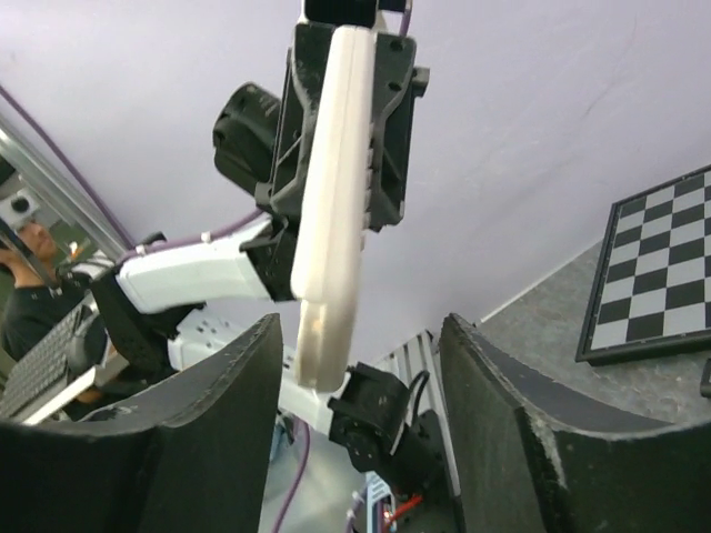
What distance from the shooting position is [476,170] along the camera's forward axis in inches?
28.80

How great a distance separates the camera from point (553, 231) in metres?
0.760

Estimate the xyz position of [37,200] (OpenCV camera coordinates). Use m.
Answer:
(-0.488, -0.102, 0.744)

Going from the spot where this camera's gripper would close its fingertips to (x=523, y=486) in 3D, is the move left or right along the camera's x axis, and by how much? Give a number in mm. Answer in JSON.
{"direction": "right", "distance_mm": 22}

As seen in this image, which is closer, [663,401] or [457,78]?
[663,401]

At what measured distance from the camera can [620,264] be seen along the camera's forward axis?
56.8 centimetres

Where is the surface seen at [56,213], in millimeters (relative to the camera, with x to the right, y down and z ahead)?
(-465, -82, 753)

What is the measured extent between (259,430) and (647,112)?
787mm

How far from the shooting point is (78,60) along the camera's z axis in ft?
2.279

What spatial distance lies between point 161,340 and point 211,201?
0.994ft

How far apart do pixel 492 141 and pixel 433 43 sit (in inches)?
6.47

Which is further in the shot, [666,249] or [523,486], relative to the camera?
[666,249]

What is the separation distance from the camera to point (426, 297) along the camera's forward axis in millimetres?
809

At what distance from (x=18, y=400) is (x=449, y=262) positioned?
713 mm

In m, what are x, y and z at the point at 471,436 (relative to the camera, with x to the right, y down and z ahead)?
(0.024, 0.035, 0.097)

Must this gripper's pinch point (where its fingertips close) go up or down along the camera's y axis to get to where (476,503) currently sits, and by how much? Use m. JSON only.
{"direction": "down", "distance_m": 0.030}

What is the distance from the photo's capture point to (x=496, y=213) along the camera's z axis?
0.754m

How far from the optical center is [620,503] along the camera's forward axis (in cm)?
4.8

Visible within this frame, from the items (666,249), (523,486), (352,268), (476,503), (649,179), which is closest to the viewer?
(523,486)

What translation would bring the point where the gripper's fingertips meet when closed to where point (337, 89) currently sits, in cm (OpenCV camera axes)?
(-0.8, -7.4, 0.6)

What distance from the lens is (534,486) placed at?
0.205ft

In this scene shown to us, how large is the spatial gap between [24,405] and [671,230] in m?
0.925

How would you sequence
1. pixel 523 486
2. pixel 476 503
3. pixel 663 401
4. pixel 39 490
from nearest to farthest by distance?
pixel 39 490
pixel 523 486
pixel 476 503
pixel 663 401

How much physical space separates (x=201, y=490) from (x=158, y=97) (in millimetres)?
746

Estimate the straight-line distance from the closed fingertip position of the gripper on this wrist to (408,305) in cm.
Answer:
67.5

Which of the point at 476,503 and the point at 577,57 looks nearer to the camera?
the point at 476,503

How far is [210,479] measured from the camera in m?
0.074
